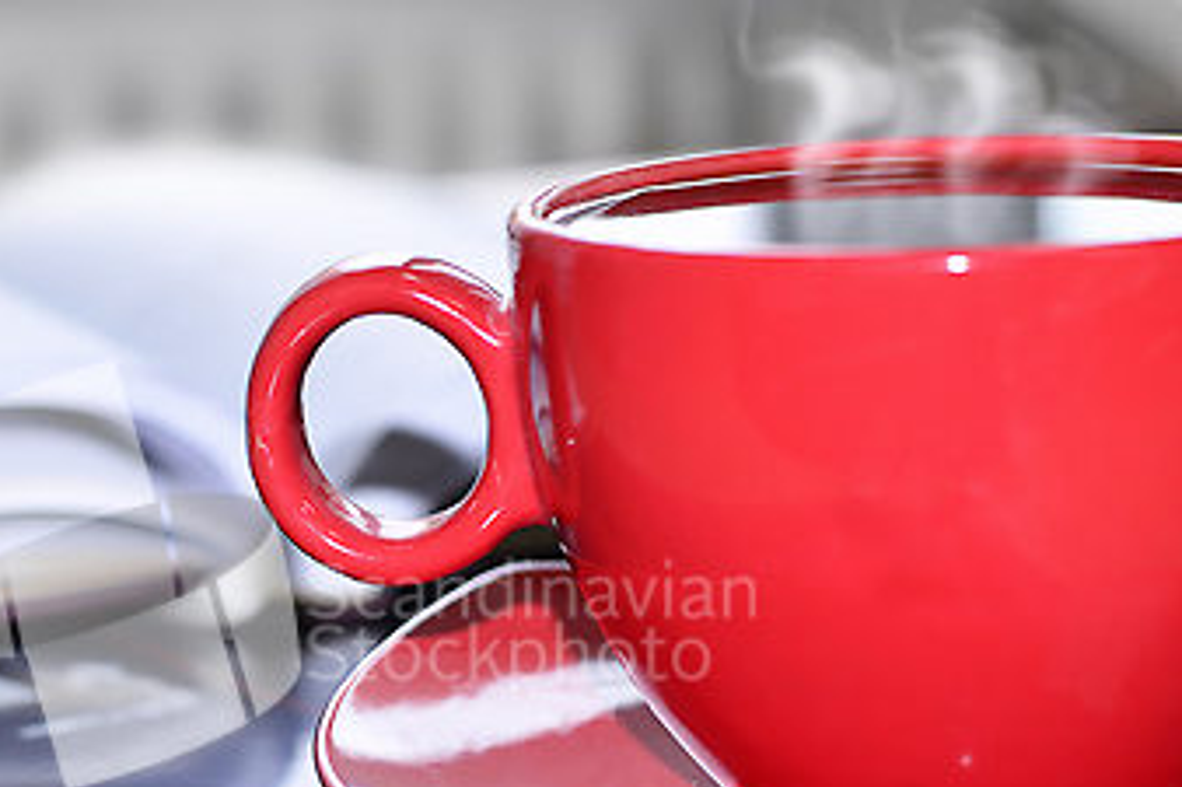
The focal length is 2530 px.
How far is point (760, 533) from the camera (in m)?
0.239
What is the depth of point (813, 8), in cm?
38.5
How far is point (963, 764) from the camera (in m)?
0.243
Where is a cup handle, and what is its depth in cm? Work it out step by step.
Pixel: (309, 480)
Opposite edges: (375, 260), (407, 582)
Span in pixels = sqrt((407 - 375)**2 + (582 - 260)**2) = 324 px
True span ~ 3.5 cm
Depth = focal length * true span / span in pixels = 2530 * 3.5 / 324 = 27.3 cm
